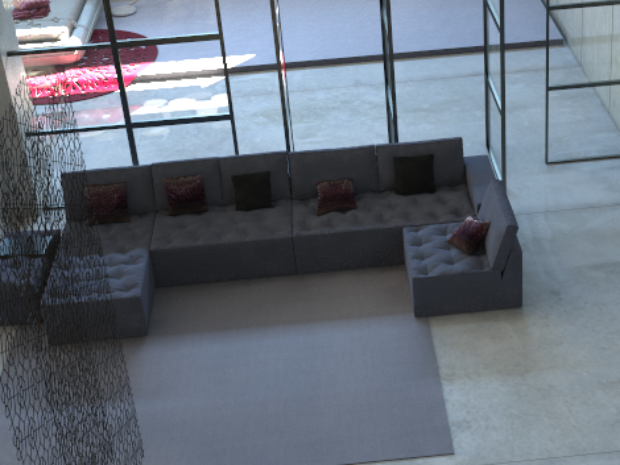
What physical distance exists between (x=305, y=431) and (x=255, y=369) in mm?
921

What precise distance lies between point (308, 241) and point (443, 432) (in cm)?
257

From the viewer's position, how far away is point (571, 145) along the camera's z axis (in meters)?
12.2

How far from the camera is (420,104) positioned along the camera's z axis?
1380 cm

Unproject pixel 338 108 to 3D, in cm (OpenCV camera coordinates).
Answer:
(35, -150, 1391)

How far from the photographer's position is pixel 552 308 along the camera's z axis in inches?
394

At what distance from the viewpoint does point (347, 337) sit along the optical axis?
9931 millimetres

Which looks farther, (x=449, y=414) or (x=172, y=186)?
(x=172, y=186)

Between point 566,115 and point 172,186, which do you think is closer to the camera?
point 172,186

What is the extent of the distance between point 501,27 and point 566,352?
3.28 metres

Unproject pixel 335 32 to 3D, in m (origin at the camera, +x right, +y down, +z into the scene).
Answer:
(0.36, -2.77, 15.83)

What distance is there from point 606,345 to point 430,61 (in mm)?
6335

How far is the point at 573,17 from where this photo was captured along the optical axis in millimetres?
11420

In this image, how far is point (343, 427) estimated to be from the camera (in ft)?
29.4

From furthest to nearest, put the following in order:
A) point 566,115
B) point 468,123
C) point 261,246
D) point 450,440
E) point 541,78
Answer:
point 541,78 > point 468,123 > point 566,115 > point 261,246 > point 450,440

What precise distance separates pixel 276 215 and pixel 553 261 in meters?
2.62

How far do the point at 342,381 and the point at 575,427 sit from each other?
191cm

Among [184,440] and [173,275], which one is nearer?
[184,440]

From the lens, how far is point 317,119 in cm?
1371

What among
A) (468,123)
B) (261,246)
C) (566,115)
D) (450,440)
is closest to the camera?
(450,440)

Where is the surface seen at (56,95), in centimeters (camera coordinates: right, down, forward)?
(-254, -138, 1174)

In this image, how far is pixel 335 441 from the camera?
882 cm

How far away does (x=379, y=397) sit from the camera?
922 centimetres
